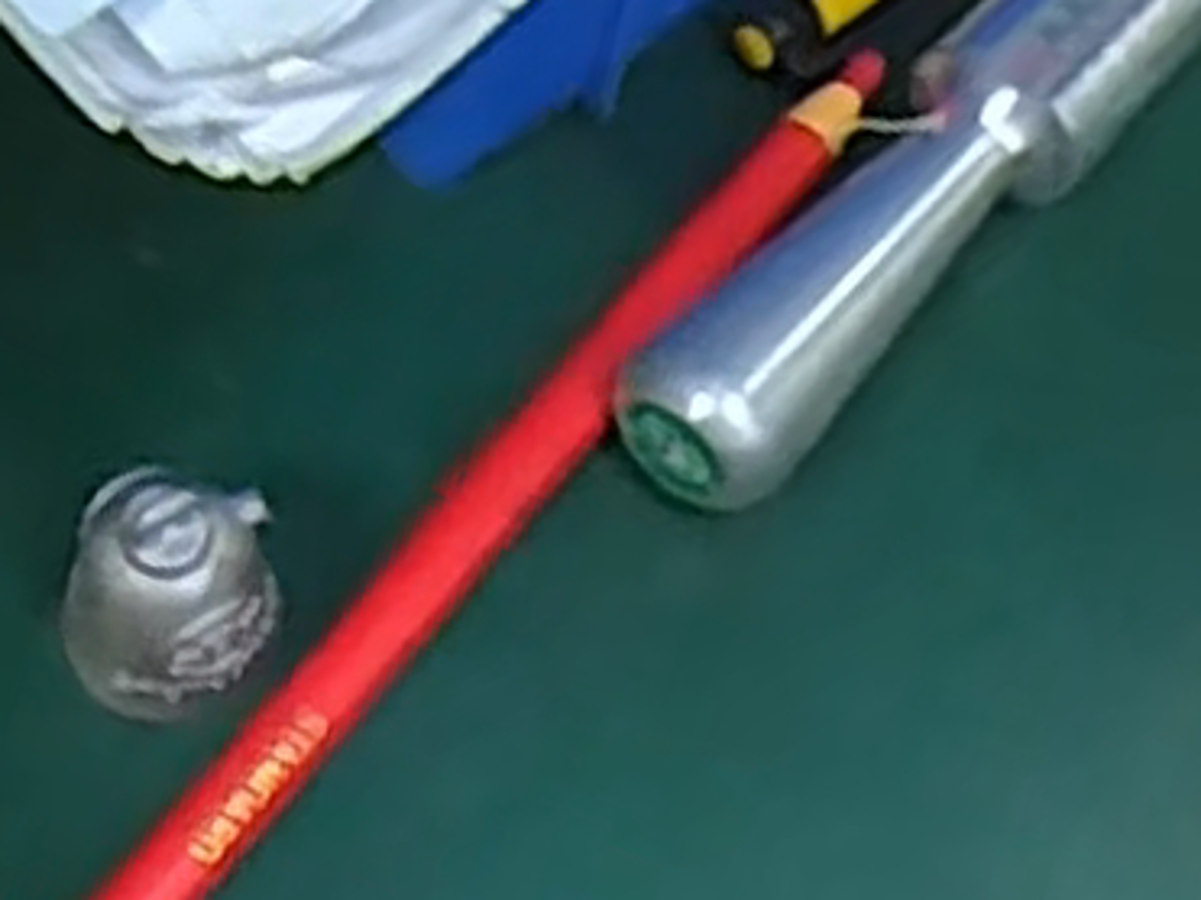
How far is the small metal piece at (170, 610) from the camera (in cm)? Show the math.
Edge pixels: (157, 465), (157, 723)
Real span ≈ 2.8 cm
Span in pixels = 723 − 465 = 258 px
Focal length ≈ 2350 px
Distance = focal length × real span ÷ span in pixels = 2350 × 2.8 ÷ 258 = 25.5 cm
